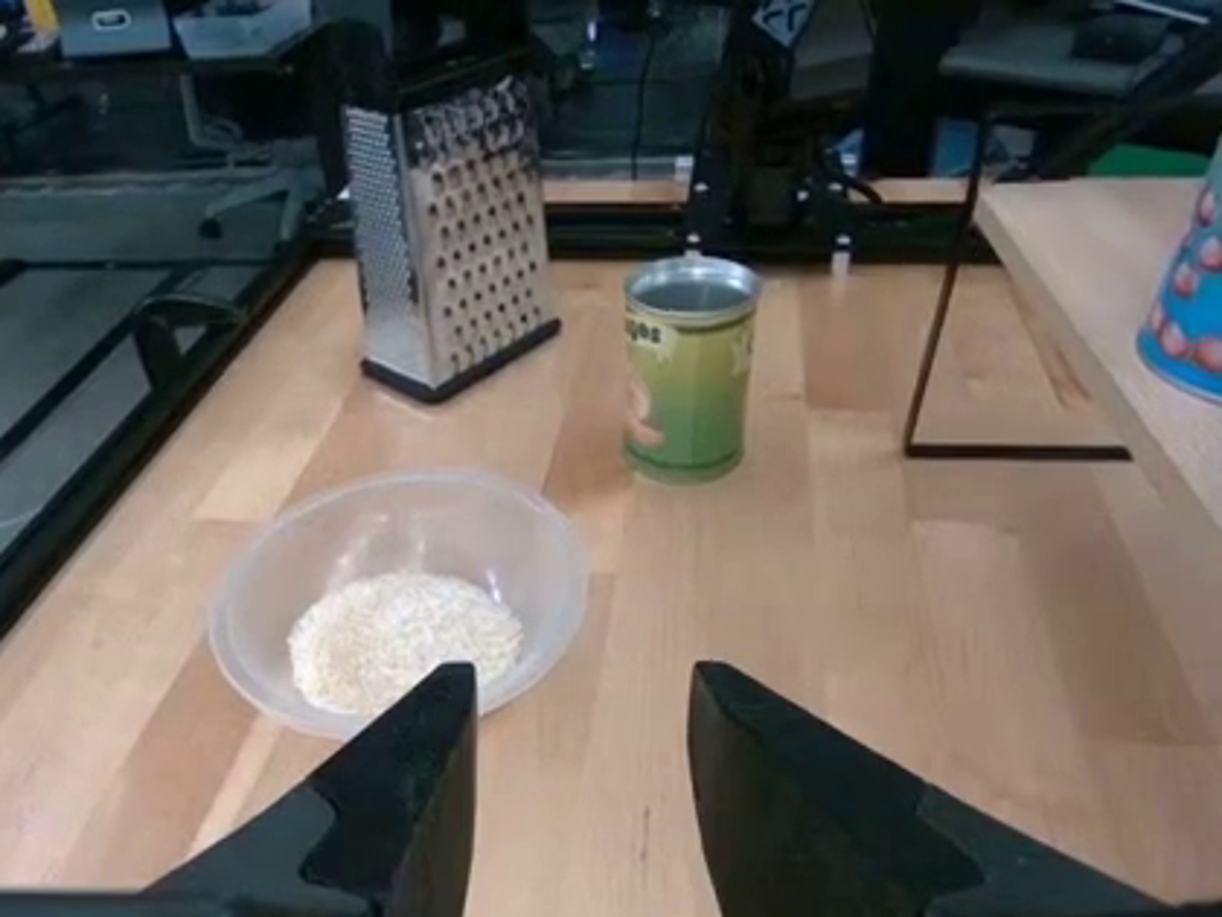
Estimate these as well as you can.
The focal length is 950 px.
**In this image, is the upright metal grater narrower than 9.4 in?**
Yes

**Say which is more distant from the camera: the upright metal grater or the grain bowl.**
The upright metal grater

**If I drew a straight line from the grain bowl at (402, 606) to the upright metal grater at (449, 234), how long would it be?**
9.5 in

